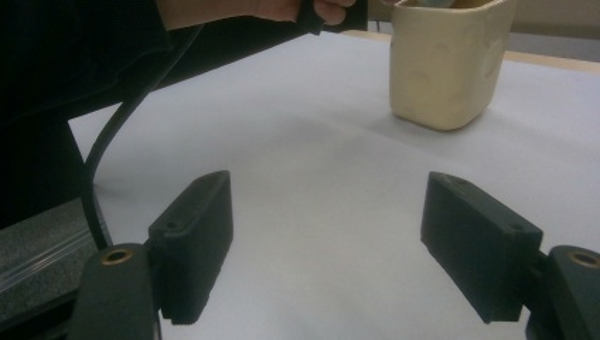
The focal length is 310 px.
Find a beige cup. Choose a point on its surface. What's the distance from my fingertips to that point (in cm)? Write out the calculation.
Where the fingertips would meet: at (323, 188), depth ≈ 11.2 cm
Beige cup: at (449, 40), depth ≈ 24.6 cm
Forward = object depth − fingertip depth = 24.6 − 11.2 = 13.4 cm
Right of the fingertips ≈ 11.2 cm
Down from the fingertips ≈ -11.1 cm
Distance = √(forward² + right² + down²) = √(13.4² + 11.2² + (-11.1)²) = 20.7 cm
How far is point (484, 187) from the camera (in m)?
0.237
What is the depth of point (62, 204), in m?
1.504
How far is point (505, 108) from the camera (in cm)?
32.2
